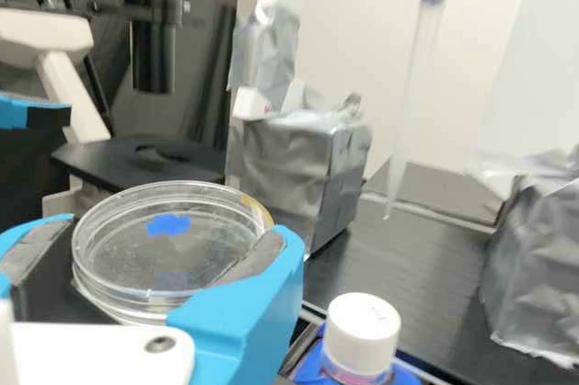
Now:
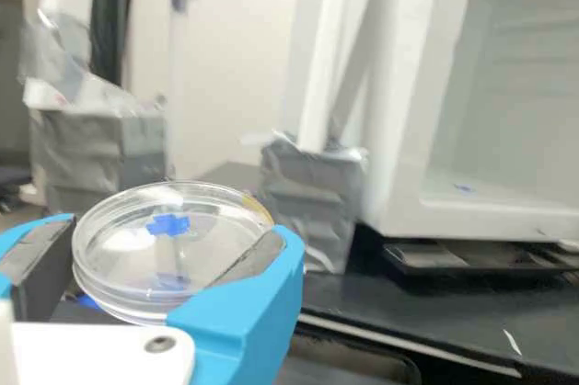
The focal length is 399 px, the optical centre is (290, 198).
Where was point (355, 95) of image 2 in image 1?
out of view
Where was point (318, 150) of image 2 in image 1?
out of view
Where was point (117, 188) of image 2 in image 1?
[318, 214]
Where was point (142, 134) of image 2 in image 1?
[346, 149]
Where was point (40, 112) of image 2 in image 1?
[244, 122]
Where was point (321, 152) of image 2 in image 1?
out of view
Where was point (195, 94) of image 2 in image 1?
[350, 77]
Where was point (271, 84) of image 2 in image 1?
[441, 66]
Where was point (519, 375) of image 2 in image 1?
out of view
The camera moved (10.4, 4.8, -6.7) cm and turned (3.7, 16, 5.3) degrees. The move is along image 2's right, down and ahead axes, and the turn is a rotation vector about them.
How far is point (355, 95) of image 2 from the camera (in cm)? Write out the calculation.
Match in image 1: out of view, so can't triangulate
Depth by eye ≈ 43.8 cm
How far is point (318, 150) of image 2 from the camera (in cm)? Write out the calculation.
Match in image 1: out of view, so can't triangulate
Depth by eye ≈ 35.1 cm
